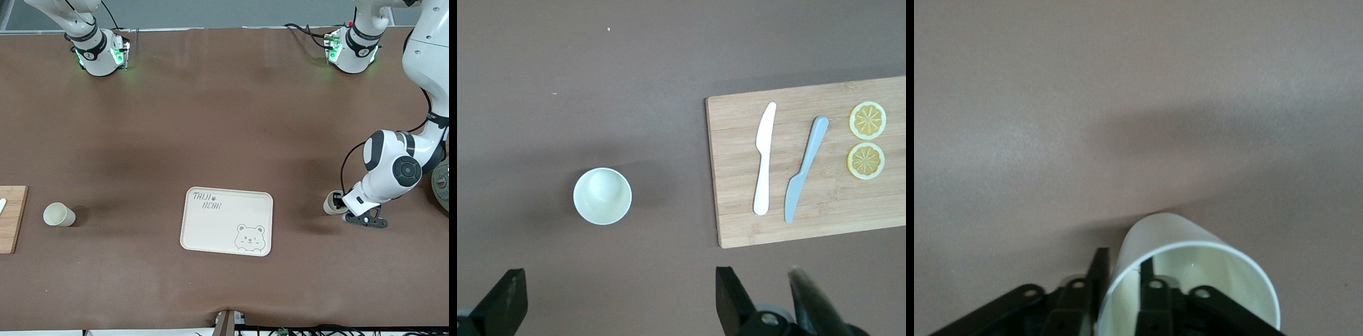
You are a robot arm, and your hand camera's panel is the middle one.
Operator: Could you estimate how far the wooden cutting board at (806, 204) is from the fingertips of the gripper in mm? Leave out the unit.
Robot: 428
